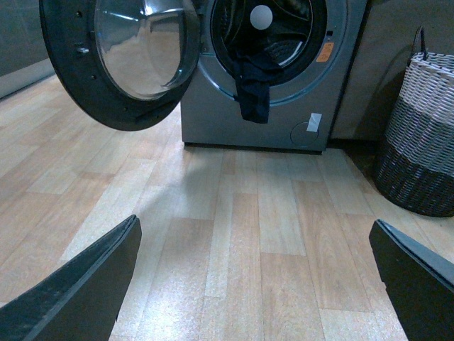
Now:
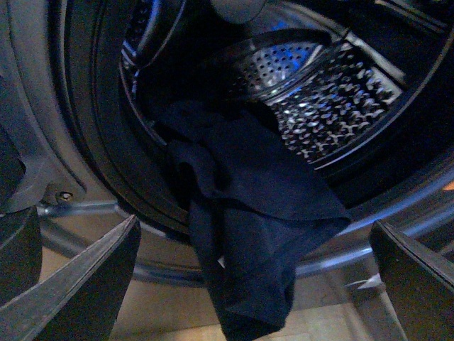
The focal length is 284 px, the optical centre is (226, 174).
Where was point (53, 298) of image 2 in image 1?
on the gripper
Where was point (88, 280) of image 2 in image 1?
on the gripper
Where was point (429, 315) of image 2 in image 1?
on the gripper
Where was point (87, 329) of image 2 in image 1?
on the gripper
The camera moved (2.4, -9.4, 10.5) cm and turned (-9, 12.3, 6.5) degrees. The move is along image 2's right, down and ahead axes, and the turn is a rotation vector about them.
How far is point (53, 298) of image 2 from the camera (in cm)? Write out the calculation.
Match in image 1: it moves with the camera, so can't triangulate
Depth by eye ≈ 6.3 cm
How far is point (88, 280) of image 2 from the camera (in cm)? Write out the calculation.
Match in image 1: it moves with the camera, so can't triangulate
Depth by eye ≈ 6.9 cm
